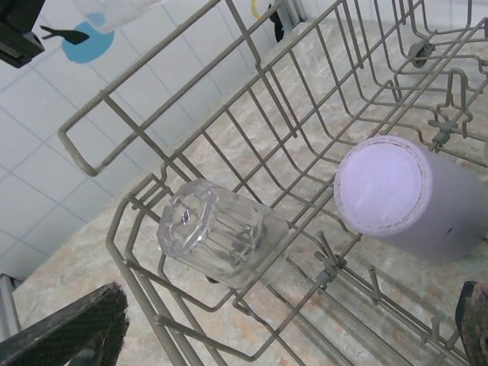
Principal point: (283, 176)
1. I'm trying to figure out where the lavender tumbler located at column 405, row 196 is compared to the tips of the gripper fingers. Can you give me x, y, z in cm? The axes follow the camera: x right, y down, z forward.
(6.5, -2.4, 9.3)
